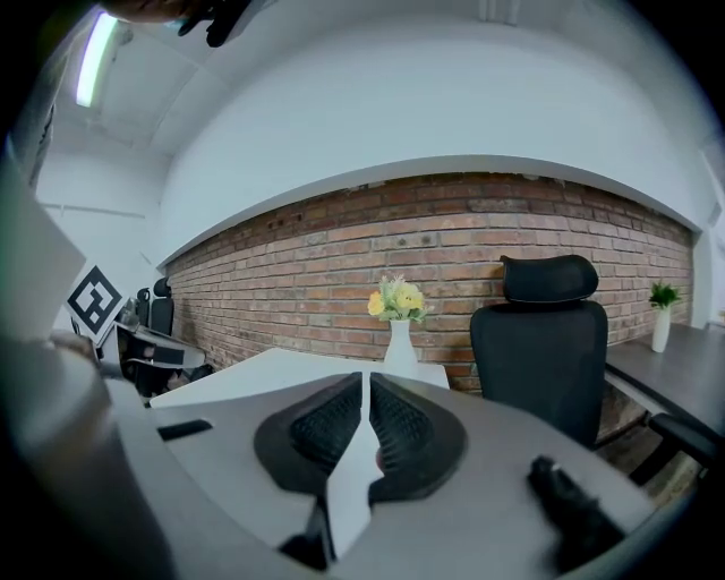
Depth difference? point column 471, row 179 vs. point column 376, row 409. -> 41.0 cm
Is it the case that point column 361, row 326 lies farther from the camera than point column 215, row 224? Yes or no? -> no
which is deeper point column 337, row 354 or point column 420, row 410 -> point column 337, row 354
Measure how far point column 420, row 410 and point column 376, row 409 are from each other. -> 4.1 cm
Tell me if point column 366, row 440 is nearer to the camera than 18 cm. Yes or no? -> no
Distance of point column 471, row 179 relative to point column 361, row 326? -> 70.1 cm
